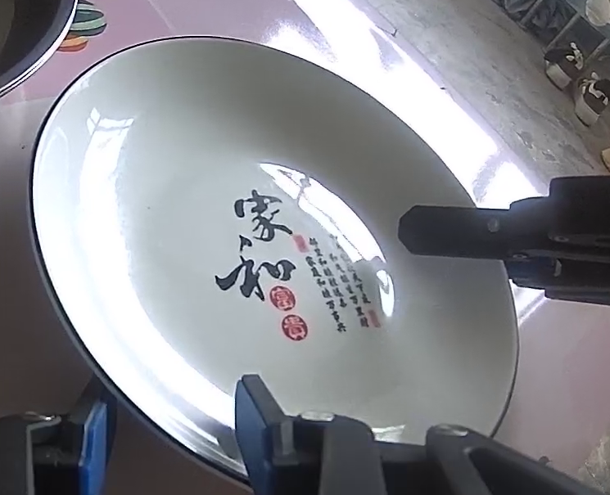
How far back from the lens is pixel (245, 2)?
roughly 0.330 meters
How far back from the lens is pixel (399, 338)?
roughly 0.211 meters
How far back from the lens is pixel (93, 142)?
roughly 0.173 meters
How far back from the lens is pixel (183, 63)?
roughly 0.206 meters
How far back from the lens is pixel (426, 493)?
roughly 0.092 meters
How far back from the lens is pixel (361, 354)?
roughly 0.201 meters
